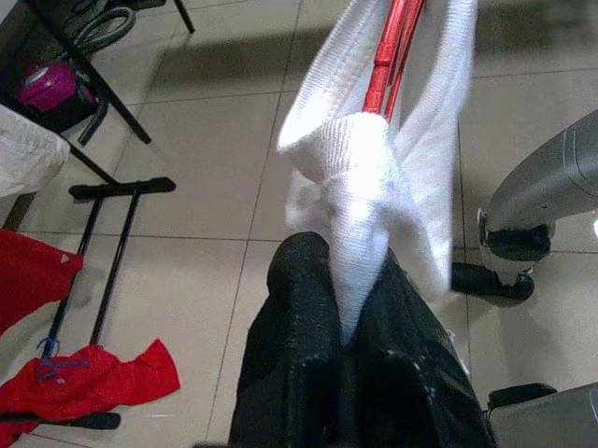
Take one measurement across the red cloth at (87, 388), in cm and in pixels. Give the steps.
Actual size ≈ 15.1 cm
Opposite edges: (79, 351), (93, 413)
Apparent size = √((93 − 79)² + (413 − 351)²) = 64 px
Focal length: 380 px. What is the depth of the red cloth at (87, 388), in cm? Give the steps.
Depth = focal length × actual size ÷ apparent size = 380 × 15.1 ÷ 64 = 89.7 cm
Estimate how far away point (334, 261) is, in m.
0.066
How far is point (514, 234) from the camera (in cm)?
55.2
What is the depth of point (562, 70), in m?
1.016
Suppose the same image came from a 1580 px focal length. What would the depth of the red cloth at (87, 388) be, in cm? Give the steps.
Depth = focal length × actual size ÷ apparent size = 1580 × 15.1 ÷ 64 = 372.8 cm
